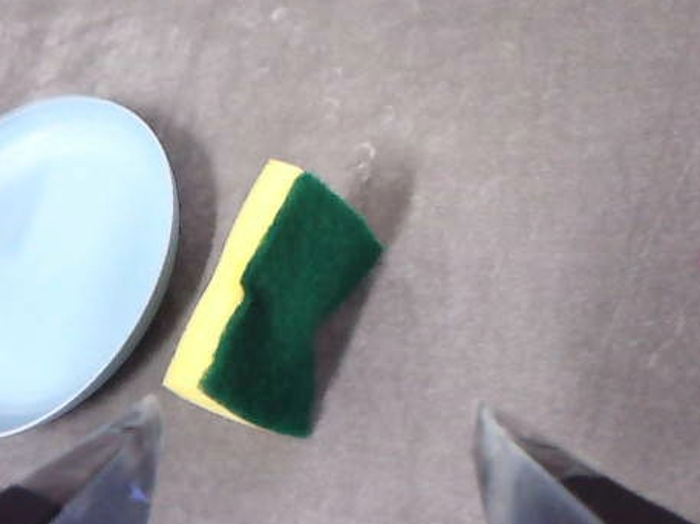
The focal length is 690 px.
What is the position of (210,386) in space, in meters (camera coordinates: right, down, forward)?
(-0.052, 0.047, 0.254)

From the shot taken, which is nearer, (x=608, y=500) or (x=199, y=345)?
(x=608, y=500)

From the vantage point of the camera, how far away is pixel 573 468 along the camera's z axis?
10.5 centimetres

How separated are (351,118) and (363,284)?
0.094 metres

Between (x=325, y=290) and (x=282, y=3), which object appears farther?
(x=282, y=3)

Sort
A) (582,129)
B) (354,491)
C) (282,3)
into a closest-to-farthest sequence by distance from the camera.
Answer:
(354,491)
(582,129)
(282,3)

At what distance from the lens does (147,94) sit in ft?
1.413

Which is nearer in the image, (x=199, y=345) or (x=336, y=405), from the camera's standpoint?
(x=199, y=345)

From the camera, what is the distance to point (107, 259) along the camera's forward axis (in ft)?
1.257

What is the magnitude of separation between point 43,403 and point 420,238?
0.704 ft

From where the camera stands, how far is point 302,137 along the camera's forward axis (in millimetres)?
369

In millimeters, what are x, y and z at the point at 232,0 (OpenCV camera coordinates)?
(-74, -162, 434)

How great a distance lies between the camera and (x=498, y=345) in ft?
0.942

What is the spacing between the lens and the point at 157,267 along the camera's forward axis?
361 millimetres

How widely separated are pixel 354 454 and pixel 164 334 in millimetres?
124

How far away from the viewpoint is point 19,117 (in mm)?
428

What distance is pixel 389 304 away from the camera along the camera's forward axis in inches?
12.30

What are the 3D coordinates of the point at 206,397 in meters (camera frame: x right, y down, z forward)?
(-0.054, 0.051, 0.257)

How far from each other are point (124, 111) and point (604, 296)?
273 mm

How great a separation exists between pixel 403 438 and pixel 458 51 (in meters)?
0.193

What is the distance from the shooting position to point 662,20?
317 mm

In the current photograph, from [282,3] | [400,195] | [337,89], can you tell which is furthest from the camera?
[282,3]

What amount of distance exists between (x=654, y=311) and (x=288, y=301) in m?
0.142
